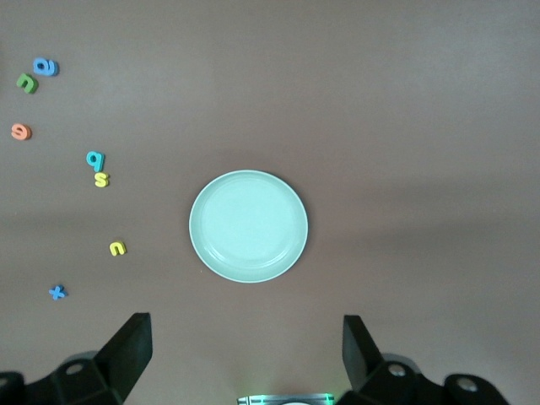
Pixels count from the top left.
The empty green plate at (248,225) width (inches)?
It's about 7.9 in across.
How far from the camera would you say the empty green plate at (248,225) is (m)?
Around 0.567 m.
